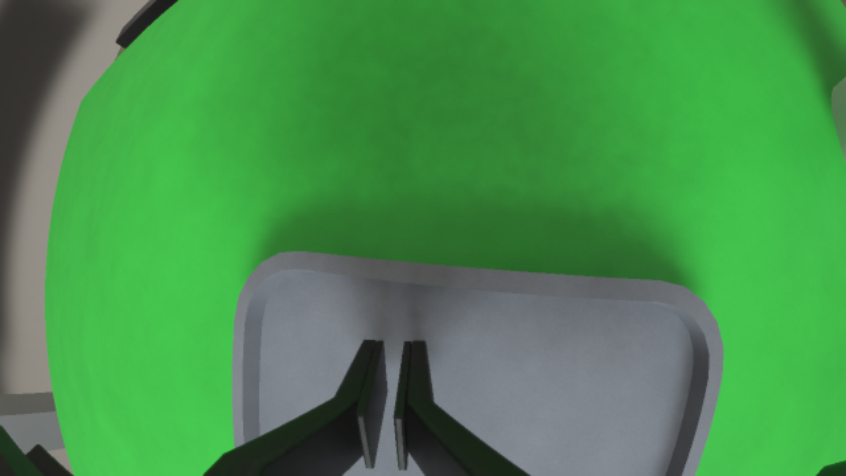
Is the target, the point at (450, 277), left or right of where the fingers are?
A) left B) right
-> B)
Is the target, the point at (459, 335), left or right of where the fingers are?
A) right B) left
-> A)
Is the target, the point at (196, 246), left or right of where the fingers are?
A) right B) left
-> B)
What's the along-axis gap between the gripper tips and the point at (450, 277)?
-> 0.2 in
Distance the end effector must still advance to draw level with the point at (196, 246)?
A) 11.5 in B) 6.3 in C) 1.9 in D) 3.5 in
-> C)
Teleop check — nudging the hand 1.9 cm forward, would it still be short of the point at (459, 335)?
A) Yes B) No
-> B)
